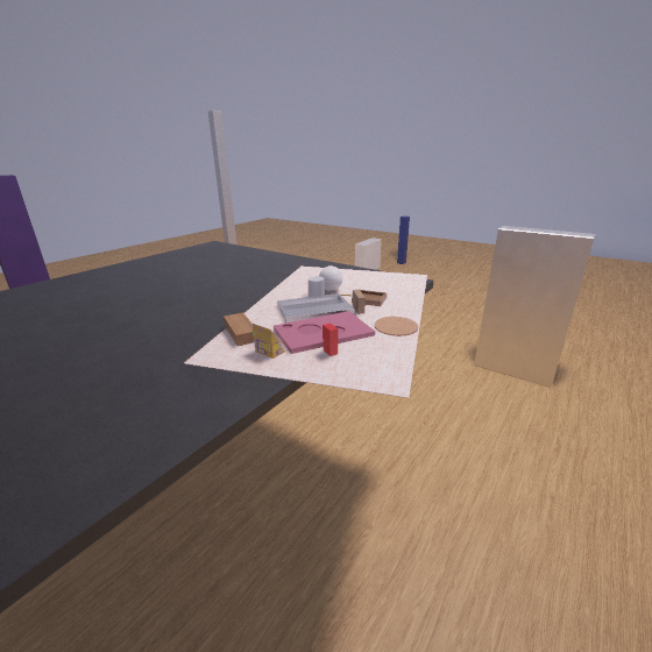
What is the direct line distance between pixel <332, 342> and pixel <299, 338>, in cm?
~9.2 centimeters
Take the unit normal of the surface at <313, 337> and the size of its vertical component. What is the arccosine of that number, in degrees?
~3°
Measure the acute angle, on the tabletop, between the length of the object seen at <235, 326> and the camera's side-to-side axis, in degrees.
~63°
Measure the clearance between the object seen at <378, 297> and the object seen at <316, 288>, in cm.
~8.6 centimeters
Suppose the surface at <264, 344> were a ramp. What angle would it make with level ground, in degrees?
~90°
